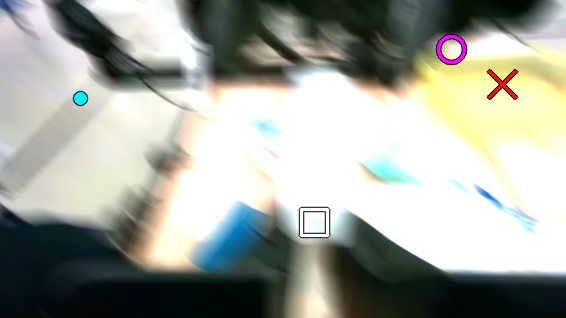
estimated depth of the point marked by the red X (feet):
2
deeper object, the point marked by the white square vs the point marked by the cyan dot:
point marked by the cyan dot
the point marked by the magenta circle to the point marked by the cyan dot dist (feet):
8
